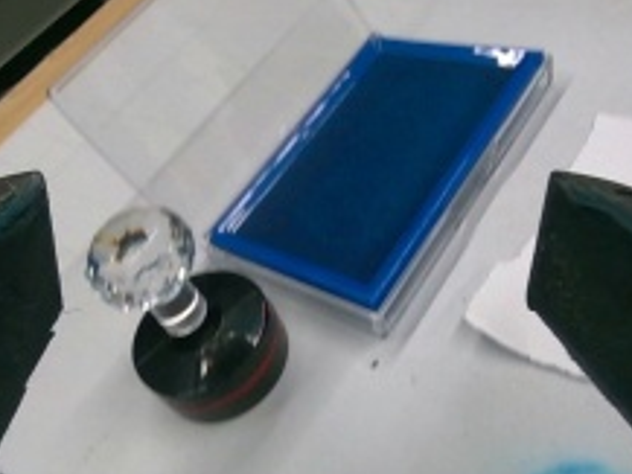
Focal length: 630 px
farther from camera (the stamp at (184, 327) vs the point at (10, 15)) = point at (10, 15)
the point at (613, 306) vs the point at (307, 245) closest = point at (613, 306)
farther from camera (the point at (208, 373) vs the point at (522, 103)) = point at (522, 103)
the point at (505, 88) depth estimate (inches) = 10.2
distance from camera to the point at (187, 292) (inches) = 8.0
